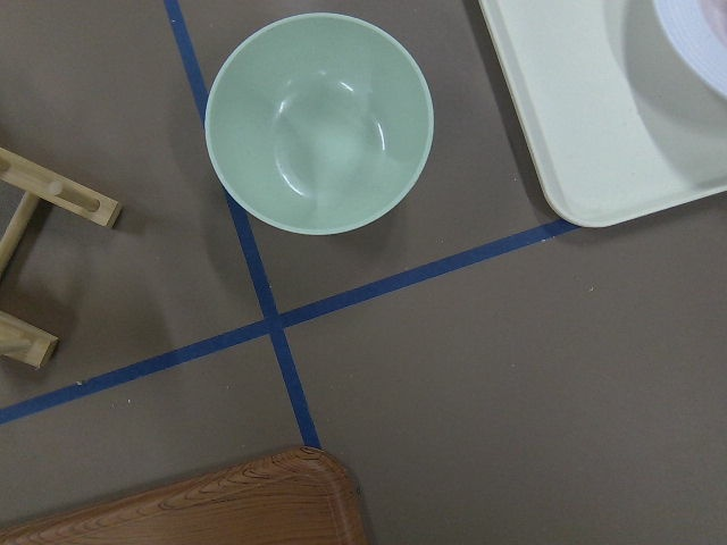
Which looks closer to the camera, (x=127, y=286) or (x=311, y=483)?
(x=311, y=483)

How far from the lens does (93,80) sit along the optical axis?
1.222 ft

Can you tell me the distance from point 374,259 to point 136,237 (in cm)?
16.4

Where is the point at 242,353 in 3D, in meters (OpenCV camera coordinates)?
(-0.081, 0.053, 0.355)

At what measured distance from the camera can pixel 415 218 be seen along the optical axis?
0.359 m

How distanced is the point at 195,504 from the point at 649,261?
336 millimetres

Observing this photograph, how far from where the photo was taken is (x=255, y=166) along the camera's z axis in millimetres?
338

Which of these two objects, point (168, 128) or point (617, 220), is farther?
point (168, 128)

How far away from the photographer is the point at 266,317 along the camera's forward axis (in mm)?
356

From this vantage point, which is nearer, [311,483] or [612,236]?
[311,483]

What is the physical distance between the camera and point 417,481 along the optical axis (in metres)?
0.344

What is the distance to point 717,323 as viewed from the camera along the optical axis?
1.144 ft

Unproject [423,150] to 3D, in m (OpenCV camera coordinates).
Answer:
(0.034, -0.072, 0.305)

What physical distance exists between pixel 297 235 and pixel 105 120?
15.9cm

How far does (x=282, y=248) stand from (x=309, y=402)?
0.346 ft

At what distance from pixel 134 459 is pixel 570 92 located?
15.14 inches

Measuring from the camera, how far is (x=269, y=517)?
0.332 metres

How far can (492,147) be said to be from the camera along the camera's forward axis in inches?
14.20

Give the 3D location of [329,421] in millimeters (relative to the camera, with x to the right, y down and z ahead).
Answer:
(-22, 97, 349)

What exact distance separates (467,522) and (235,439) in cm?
16.1

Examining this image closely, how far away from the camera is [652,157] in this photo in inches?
14.02
